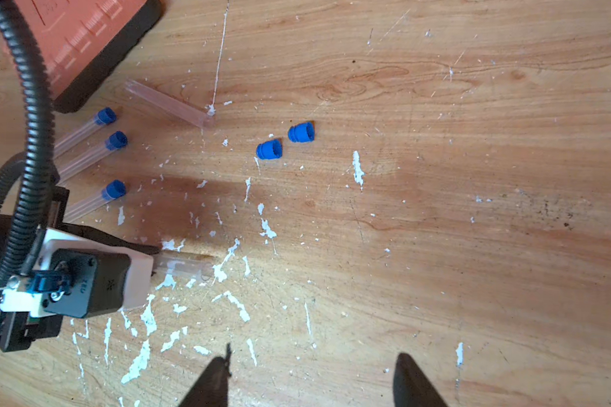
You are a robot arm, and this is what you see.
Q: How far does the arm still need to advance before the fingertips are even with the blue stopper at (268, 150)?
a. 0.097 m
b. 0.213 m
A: b. 0.213 m
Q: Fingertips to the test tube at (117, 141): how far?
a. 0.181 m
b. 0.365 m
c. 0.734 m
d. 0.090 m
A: b. 0.365 m
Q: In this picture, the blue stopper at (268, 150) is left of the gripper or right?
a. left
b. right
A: a. left
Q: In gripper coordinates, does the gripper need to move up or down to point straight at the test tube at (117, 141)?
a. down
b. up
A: a. down
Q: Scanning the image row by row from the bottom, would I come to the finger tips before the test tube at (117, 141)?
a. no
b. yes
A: b. yes
